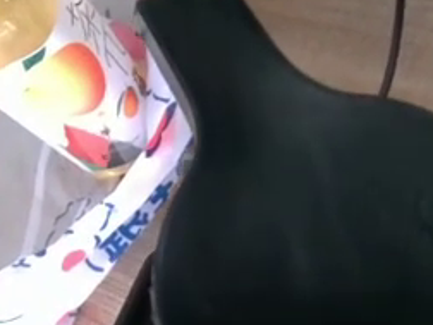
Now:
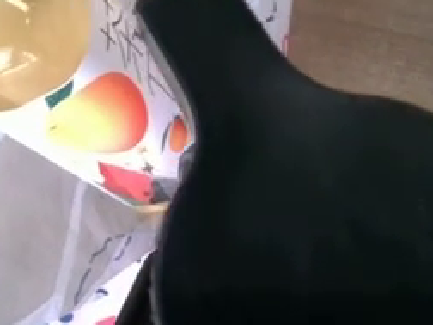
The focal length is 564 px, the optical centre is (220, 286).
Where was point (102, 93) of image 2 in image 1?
[67, 61]
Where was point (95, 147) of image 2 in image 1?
[62, 109]
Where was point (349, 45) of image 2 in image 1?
[272, 32]
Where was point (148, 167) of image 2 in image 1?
[106, 130]
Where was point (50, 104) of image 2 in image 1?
[26, 66]
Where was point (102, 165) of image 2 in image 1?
[67, 128]
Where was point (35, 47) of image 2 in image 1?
[13, 19]
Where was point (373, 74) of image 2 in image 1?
[292, 55]
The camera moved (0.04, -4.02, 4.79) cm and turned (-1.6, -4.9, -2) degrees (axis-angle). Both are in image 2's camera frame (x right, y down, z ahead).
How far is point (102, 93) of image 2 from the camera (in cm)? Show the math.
Same point in image 1: (67, 61)
Lens distortion: small
With the camera's turn undone = (67, 61) rotated by (1.6, 4.9, 2) degrees = (124, 43)
Shift in y = 43 - 93 = -50 px
Pixels from centre = 43 - 286 = -243 px
Depth = (focal length * move down - pixels from centre * move ahead) / shift = (564 * (-4.02) - (-243) * 4.79) / (-50) = (-2267.28 - (-1163.97)) / (-50) = -1103.31 / (-50) = 22.1 cm
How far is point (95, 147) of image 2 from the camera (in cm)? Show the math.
Same point in image 1: (62, 109)
Lens distortion: small
With the camera's turn undone = (62, 109) rotated by (1.6, 4.9, 2) degrees = (118, 91)
Shift in y = 91 - 147 = -56 px
Pixels from centre = 91 - 286 = -195 px
Depth = (focal length * move down - pixels from centre * move ahead) / shift = (564 * (-4.02) - (-195) * 4.79) / (-56) = (-2267.28 - (-934.05)) / (-56) = -1333.23 / (-56) = 23.8 cm
